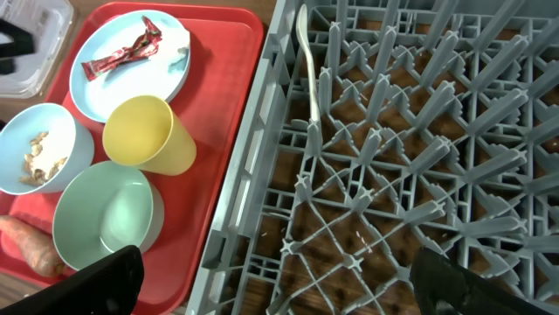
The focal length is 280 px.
hmm, the cup at <148, 141>... left of my hand or right? -> Left, as far as I can tell.
How far is the red tray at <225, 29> in front of your fingers, counting only the direction they point in cm? -> Estimated 37.4 cm.
Current distance from fingertips to the carrot in cm? -> Approximately 36.8 cm.
Along the direction of approach, how far does the cup at <148, 141> lie ahead of the tips in cm? -> The cup at <148, 141> is 22.9 cm ahead.
